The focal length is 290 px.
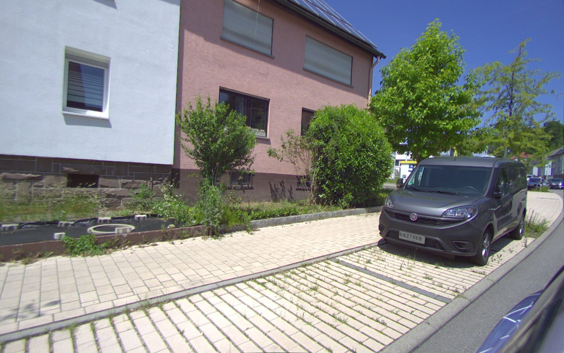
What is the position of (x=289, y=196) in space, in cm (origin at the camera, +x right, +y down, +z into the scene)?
(41, 82, 1074)

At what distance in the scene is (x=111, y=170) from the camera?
720 centimetres

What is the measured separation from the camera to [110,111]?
706 centimetres

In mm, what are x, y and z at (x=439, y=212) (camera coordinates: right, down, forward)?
(2592, 602, 4681)

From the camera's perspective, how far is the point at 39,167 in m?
6.34

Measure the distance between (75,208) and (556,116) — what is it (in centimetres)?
1220

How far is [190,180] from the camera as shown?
8.48 m

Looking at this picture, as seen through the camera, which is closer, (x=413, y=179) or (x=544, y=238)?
(x=413, y=179)

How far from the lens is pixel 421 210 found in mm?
4833

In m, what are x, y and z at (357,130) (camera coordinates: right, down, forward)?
(2.43, -1.27, 8.91)

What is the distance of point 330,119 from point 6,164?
8185 millimetres

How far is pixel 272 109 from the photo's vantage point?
1027cm

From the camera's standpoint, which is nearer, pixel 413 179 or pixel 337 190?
pixel 413 179

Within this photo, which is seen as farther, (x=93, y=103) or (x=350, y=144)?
(x=350, y=144)

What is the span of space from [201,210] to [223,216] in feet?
1.58

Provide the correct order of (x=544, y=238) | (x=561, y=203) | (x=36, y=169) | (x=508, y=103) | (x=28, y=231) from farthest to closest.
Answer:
(x=561, y=203) > (x=508, y=103) > (x=544, y=238) > (x=36, y=169) > (x=28, y=231)

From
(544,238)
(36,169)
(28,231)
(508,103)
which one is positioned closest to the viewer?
(28,231)

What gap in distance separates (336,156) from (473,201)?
177 inches

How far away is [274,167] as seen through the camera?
10432 mm

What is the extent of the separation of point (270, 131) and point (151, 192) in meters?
4.46

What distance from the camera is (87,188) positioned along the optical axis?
6.76 meters

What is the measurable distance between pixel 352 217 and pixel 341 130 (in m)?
2.71

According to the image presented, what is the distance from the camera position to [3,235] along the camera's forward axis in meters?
4.91
